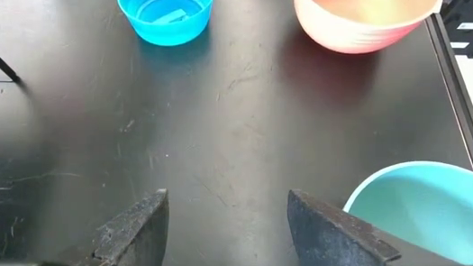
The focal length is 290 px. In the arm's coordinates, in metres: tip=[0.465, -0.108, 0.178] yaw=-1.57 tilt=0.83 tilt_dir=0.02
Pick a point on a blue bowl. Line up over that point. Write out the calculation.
Blue bowl: pixel (167, 11)
Spot straight below the gripper: (217, 260)
Error right in the image ≈ -0.062 m
Error up in the image ≈ 0.312 m
Image right, in the arm's axes = (cos(yaw), sin(yaw)) = (cos(-1.57), sin(-1.57)) = (0.001, -1.000)
Image up, in the arm's axes = (-sin(yaw), cos(yaw)) = (1.000, 0.001)
Move = error right × image right + error up × image up = -0.062 × (0.001, -1.000) + 0.312 × (1.000, 0.001) = (0.312, 0.062) m
Target = tip + move = (0.465, -0.108) + (0.312, 0.062) = (0.777, -0.046) m
Distance to move = √(0.312² + 0.062²) = 0.318 m
Lined up before the move (within 0.02 m)? 0.318 ≥ 0.02, so no
